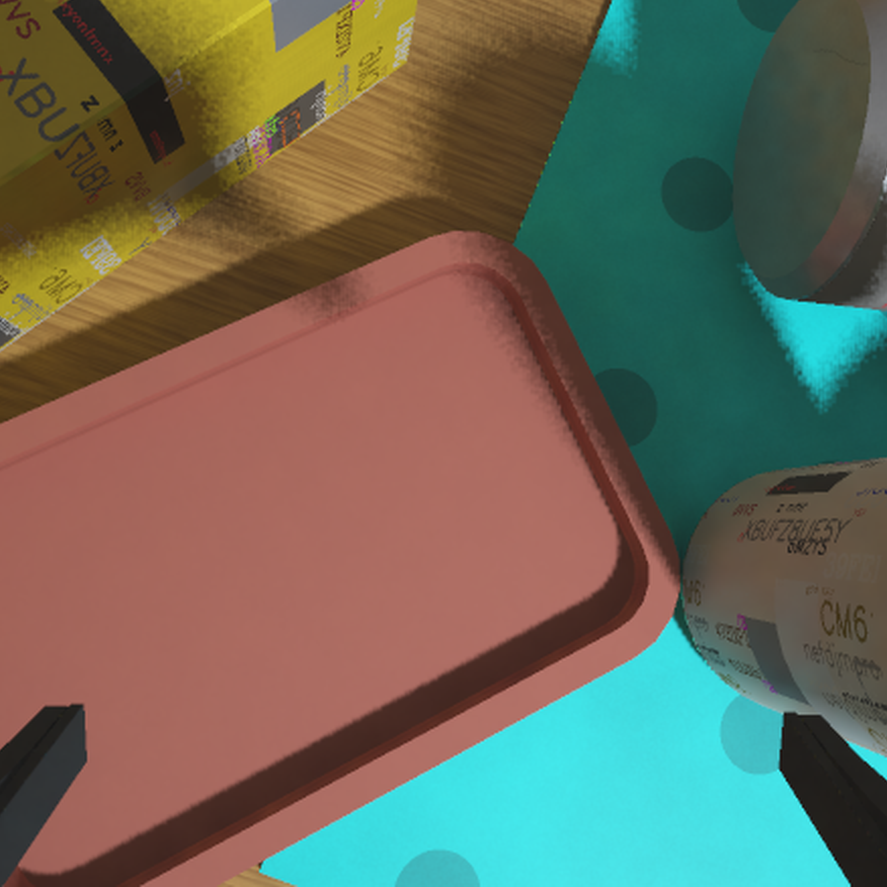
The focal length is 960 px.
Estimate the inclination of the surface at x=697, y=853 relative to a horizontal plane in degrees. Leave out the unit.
0
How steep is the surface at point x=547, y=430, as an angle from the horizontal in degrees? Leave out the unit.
0
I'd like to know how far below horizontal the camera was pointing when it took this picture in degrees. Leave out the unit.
82
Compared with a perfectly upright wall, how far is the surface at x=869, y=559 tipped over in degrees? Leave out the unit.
0
